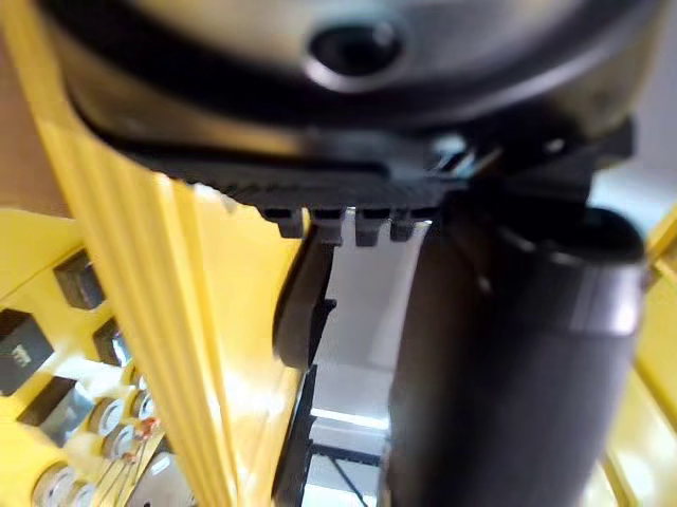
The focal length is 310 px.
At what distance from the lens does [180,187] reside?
128 mm

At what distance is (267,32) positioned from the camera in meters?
0.043

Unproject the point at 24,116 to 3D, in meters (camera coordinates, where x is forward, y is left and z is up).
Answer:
(0.123, 0.131, 0.062)

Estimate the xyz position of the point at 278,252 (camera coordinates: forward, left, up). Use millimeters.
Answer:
(284, 66, 16)

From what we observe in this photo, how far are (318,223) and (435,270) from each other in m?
0.044

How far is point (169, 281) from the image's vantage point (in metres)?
0.147

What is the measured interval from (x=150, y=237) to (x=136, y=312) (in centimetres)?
4.0

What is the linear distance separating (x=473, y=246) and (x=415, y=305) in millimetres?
33

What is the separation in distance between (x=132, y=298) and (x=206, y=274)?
0.039m

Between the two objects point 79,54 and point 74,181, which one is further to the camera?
point 74,181

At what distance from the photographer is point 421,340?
0.273ft

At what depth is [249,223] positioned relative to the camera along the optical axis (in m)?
0.189

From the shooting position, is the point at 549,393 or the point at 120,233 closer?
the point at 549,393

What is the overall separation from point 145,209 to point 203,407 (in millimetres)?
134

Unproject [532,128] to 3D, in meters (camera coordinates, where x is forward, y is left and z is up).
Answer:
(0.053, -0.030, 0.024)

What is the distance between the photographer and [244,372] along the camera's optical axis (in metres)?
0.238

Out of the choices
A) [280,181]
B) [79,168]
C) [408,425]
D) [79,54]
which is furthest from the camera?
[79,168]

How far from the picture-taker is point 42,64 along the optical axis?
95 mm

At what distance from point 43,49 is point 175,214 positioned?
0.205 ft

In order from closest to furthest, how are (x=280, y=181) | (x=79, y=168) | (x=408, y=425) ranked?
(x=280, y=181) < (x=408, y=425) < (x=79, y=168)

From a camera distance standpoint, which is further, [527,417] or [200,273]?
[200,273]

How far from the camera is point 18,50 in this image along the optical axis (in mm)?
93

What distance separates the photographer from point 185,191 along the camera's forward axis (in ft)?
0.430
